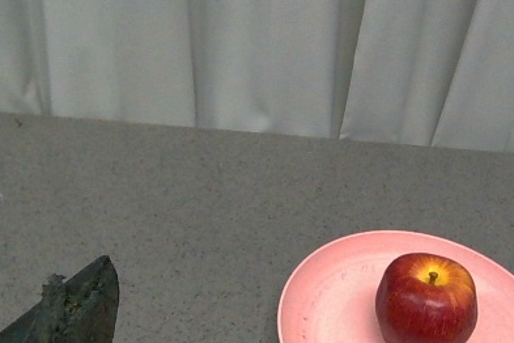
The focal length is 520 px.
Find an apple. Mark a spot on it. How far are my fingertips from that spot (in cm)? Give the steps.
Where the fingertips would meet: at (334, 273), depth ≈ 10.2 cm
Apple: at (427, 295), depth ≈ 37.9 cm
Ahead = object depth − fingertip depth = 37.9 − 10.2 = 27.7 cm
Right of the fingertips ≈ 9.5 cm
Down from the fingertips ≈ 6.7 cm
Total distance = √(ahead² + right² + down²) = √(27.7² + 9.5² + 6.7²) = 30.0 cm
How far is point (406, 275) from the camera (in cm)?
39.7
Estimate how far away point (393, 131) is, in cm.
71.7
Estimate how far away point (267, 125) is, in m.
0.73
